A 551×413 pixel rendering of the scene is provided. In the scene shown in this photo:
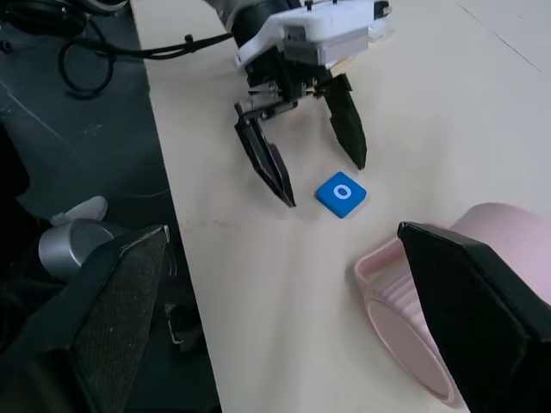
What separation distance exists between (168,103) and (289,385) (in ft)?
0.971

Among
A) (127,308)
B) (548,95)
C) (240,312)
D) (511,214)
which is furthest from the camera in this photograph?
(548,95)

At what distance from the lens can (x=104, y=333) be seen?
0.062m

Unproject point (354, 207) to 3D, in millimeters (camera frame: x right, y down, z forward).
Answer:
(67, 1, 273)

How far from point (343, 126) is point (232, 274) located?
0.153 m

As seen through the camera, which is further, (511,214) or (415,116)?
(415,116)

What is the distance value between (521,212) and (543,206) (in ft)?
0.337

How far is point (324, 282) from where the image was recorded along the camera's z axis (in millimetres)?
249

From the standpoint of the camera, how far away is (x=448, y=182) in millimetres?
279

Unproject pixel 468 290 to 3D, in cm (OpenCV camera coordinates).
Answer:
(4.1, 1.8, 7.0)

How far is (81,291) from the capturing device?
0.063 meters

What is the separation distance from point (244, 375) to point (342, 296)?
86 millimetres

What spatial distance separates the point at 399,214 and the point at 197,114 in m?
0.222

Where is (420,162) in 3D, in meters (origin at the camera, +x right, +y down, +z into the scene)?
(0.129, -0.038, 0.293)

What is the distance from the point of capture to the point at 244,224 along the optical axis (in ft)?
0.928

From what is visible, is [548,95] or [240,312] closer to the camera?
[240,312]

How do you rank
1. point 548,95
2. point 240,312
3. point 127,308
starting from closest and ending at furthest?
point 127,308, point 240,312, point 548,95

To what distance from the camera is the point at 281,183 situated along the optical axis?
26.1 centimetres

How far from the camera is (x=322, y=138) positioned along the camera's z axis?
318 millimetres

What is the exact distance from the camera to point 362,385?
8.29 inches

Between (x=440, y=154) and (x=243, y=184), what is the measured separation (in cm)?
17.5

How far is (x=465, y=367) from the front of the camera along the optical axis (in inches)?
2.78

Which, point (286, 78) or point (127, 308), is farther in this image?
point (286, 78)
